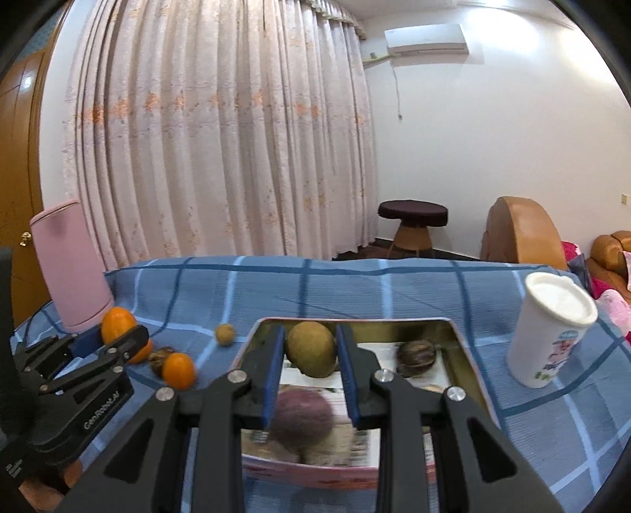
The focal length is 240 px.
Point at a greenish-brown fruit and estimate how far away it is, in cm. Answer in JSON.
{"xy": [312, 348], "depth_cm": 10.3}
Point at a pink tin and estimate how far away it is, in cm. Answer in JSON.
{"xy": [460, 339], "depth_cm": 18.1}
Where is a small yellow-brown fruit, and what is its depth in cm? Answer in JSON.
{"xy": [225, 334], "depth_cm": 26.9}
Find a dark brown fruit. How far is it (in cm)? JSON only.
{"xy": [416, 352], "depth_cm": 20.2}
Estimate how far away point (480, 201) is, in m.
1.798
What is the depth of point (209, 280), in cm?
34.2
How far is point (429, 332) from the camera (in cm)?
22.3
